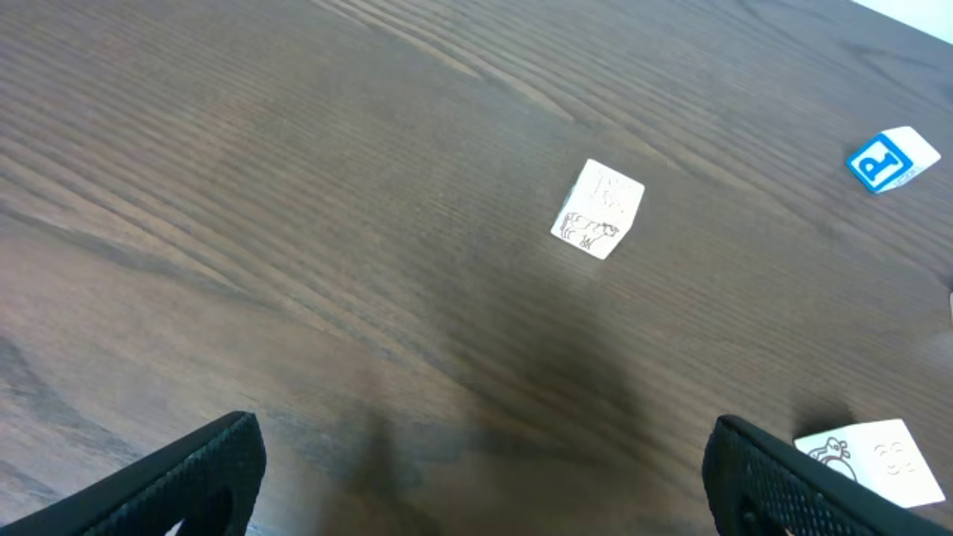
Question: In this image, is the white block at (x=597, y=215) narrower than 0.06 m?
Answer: Yes

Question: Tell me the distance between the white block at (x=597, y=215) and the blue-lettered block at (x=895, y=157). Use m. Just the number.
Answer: 0.229

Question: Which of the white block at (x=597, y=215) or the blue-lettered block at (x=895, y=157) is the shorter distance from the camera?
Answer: white block

